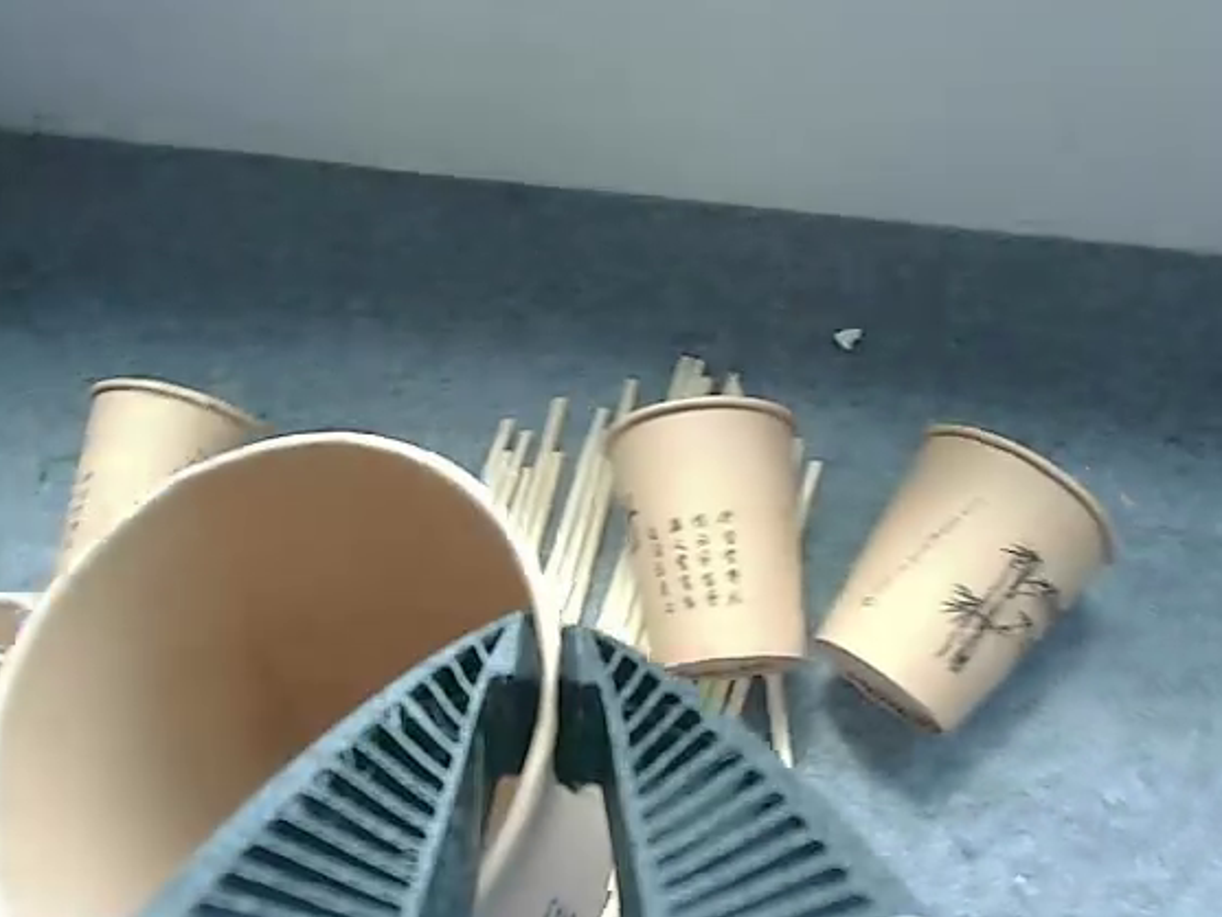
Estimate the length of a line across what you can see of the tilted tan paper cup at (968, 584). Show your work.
Actual span ~ 6.4 cm
Opposite edges: (871, 531), (1047, 628)
Apparent span = sqrt((1047 - 871)**2 + (628 - 531)**2) = 201 px
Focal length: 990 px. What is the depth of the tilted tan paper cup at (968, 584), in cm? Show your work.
Distance from the camera = focal length * actual span / apparent span = 990 * 6.4 / 201 = 31.5 cm
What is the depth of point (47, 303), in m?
0.506
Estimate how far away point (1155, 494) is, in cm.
37.6
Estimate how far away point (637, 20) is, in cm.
42.8
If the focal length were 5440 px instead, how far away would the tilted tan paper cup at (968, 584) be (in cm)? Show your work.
Distance from the camera = focal length * actual span / apparent span = 5440 * 6.4 / 201 = 173.2 cm
